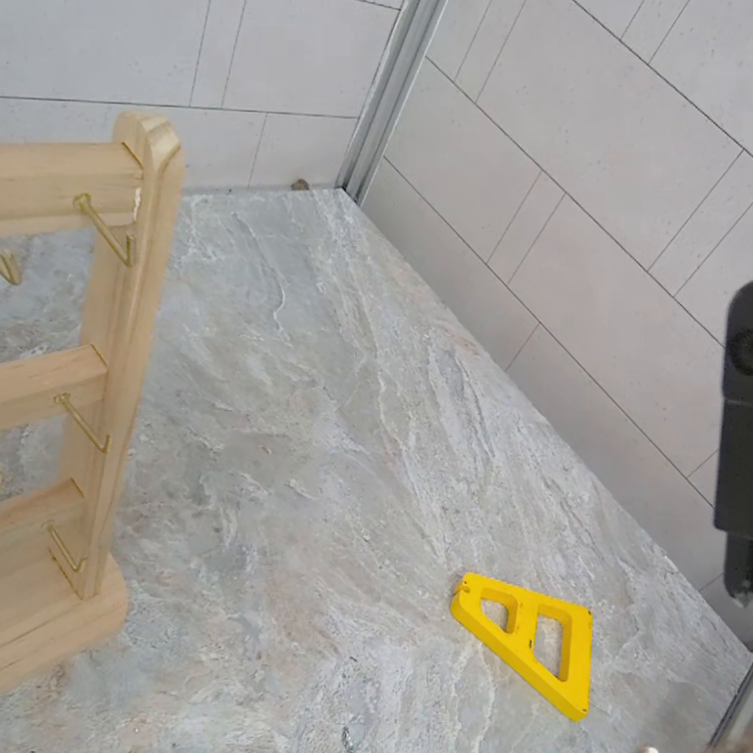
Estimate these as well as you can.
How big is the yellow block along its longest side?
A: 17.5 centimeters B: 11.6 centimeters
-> B
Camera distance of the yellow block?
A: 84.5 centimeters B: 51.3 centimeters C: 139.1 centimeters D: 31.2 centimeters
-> B
